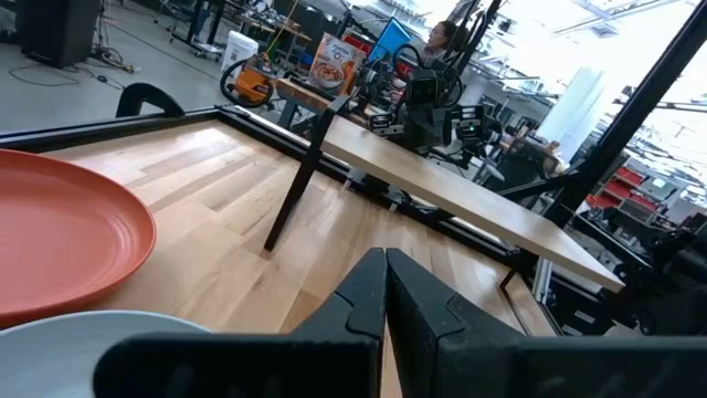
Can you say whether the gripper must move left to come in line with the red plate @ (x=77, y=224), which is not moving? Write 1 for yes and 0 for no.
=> 1
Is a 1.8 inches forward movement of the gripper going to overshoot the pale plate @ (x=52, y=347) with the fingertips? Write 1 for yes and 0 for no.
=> 0
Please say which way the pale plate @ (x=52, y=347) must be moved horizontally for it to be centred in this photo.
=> right
